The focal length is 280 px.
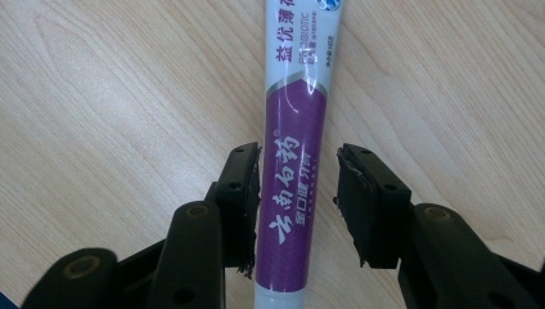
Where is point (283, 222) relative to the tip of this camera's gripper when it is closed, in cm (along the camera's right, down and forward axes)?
(-0.3, 2.8, 2.8)

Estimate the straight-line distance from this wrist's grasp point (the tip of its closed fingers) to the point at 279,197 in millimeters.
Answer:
32

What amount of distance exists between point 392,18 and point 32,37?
197mm

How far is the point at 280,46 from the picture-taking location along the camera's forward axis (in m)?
0.141

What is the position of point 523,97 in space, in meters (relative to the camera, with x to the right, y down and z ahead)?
(0.155, -0.035, 0.170)

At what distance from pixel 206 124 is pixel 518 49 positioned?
7.52 inches

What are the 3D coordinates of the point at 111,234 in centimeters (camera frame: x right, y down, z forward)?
(-9.4, 4.7, 16.2)

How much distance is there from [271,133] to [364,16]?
0.087 metres

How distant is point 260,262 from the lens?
0.147 meters

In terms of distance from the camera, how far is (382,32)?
16.0 cm

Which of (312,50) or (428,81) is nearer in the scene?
(312,50)

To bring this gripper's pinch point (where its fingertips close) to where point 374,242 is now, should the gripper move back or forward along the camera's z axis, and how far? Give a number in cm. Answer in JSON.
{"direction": "back", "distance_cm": 3.6}

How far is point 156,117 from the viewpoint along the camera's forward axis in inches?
6.18

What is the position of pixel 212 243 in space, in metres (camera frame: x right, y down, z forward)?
(-0.013, 0.019, 0.061)

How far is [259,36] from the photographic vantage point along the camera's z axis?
155 mm

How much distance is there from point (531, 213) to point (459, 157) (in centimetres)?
6.4

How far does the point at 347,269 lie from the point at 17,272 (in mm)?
195

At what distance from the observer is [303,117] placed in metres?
0.141

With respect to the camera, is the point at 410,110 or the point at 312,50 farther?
the point at 410,110

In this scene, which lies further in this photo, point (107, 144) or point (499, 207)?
point (499, 207)

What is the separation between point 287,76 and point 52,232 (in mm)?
159

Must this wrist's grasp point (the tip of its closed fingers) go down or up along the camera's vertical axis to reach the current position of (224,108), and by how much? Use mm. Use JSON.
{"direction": "up", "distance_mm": 32}

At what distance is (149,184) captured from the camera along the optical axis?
0.161 meters

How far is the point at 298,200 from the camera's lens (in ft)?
0.464

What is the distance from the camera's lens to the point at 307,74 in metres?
0.142
